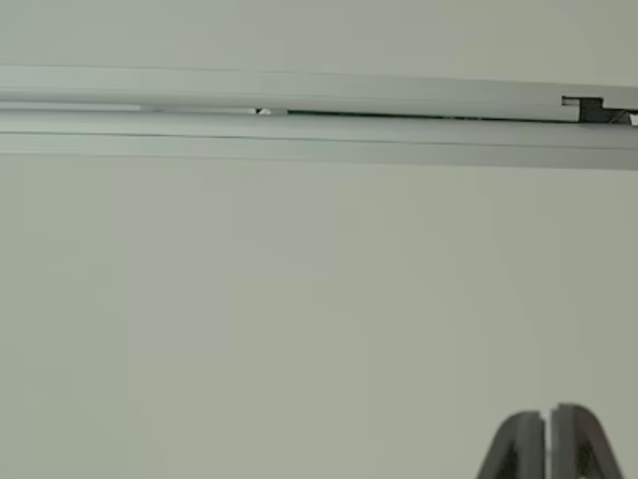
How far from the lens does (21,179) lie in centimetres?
82.7

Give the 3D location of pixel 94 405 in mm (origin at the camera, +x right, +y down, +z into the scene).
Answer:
(-229, 176, 907)

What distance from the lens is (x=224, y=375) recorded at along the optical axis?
85.4 centimetres

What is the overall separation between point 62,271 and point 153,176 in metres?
0.14

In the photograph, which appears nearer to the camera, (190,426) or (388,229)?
(388,229)

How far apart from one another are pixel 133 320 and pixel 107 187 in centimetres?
13.4

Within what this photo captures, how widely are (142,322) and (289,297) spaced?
15.3 cm

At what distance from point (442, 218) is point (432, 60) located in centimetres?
13.4

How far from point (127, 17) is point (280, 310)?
0.28 meters

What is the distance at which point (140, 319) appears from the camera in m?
0.85

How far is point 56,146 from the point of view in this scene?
80.4 centimetres

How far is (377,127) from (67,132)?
0.27 metres

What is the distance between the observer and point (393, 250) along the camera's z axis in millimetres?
754

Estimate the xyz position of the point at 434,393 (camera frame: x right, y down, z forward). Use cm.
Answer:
(11.0, 15.4, 79.7)

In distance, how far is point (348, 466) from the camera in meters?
0.86

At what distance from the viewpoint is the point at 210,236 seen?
0.80m

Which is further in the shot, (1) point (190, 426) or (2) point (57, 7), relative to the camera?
(1) point (190, 426)

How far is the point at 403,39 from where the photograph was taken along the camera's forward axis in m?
0.69

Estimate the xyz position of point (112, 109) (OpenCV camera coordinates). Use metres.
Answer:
(-0.170, -0.107, 0.782)

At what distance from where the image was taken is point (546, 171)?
26.99 inches

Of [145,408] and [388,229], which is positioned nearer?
[388,229]
